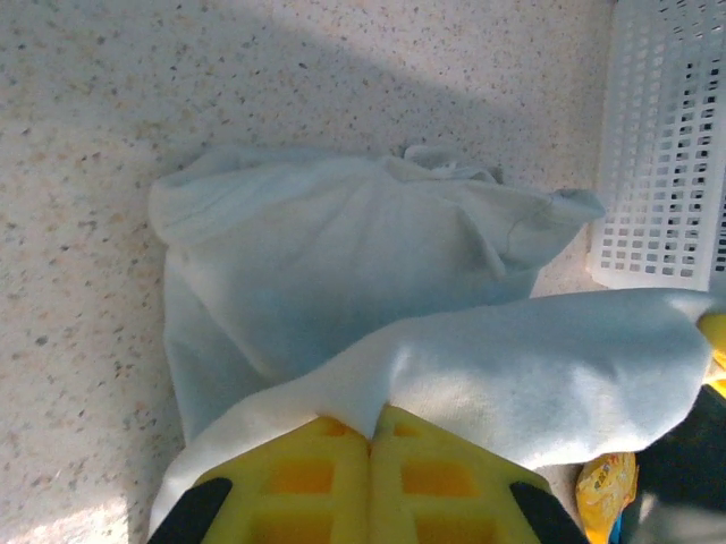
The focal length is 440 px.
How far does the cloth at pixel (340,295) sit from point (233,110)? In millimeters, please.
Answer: About 102 millimeters apart.
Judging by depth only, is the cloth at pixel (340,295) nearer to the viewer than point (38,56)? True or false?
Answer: False
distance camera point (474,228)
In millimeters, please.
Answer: Around 278 millimeters.
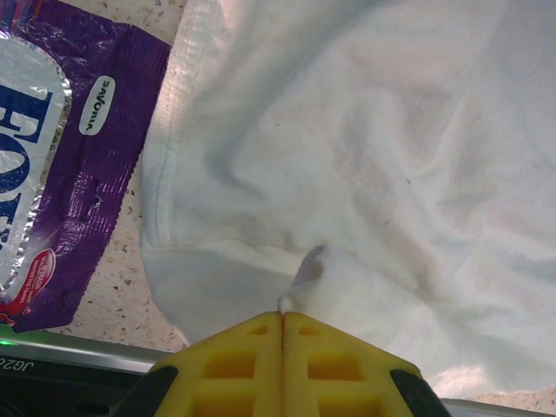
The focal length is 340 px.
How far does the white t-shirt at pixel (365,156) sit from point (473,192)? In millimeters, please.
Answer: About 65 millimeters apart.
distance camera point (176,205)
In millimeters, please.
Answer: Around 149 millimeters.
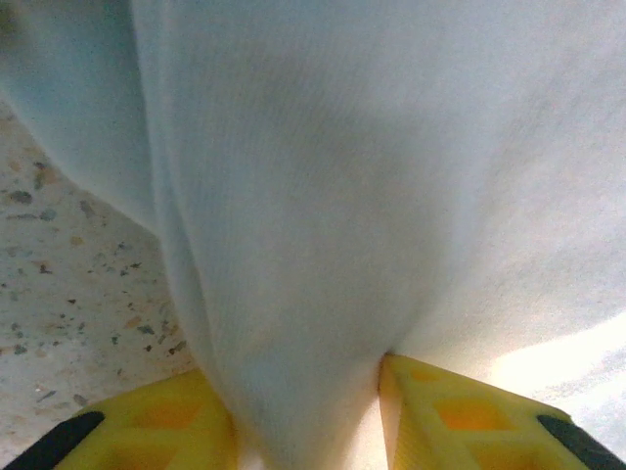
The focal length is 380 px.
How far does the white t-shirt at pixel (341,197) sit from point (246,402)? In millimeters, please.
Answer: About 45 millimeters apart.
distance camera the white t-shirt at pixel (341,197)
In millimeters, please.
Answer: Around 71 millimeters.
